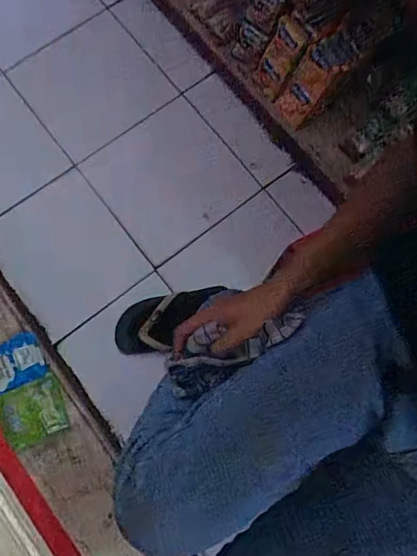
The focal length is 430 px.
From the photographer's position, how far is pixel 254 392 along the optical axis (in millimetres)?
477

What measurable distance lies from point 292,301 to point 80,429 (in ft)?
1.644

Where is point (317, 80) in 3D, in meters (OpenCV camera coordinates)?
(0.207, -0.374, 0.813)

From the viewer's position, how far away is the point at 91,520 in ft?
2.469

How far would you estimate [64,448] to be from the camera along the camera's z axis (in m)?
0.769

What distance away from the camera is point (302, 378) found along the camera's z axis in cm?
47.2

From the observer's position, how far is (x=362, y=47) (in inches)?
30.58

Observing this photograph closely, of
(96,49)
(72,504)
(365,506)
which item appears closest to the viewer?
(365,506)

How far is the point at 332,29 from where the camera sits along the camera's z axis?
0.775 meters

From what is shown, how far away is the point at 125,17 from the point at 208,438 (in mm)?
986

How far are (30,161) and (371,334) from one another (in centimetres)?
114.9

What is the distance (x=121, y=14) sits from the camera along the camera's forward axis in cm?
102.0

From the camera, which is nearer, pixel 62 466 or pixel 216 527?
pixel 216 527

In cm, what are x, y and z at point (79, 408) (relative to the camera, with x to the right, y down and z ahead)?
(-23.3, 23.5, 77.2)

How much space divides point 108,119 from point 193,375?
932 mm

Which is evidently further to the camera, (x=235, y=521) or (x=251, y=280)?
(x=251, y=280)

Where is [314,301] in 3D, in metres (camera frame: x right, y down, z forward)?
(0.121, 0.026, 0.487)

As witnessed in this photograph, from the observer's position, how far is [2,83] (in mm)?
1016

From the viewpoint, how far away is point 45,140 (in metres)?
1.235

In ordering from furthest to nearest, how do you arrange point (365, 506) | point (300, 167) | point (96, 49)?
point (96, 49) → point (300, 167) → point (365, 506)

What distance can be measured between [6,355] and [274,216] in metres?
0.615

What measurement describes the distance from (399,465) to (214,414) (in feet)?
0.647

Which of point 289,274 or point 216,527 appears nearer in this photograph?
point 216,527
